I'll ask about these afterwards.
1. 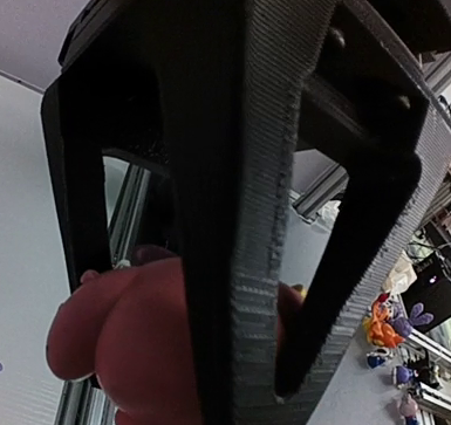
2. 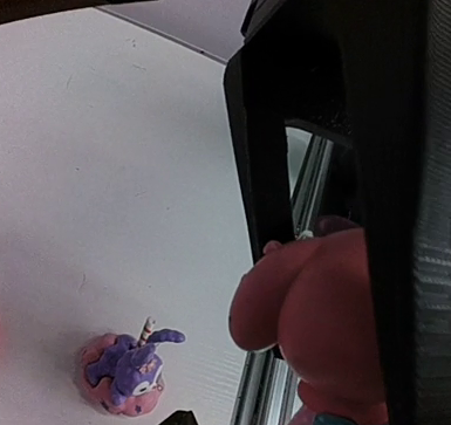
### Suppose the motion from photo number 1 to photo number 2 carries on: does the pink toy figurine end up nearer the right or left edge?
Right.

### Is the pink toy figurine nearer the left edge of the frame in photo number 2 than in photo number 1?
No.

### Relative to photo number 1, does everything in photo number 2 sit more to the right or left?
Right.

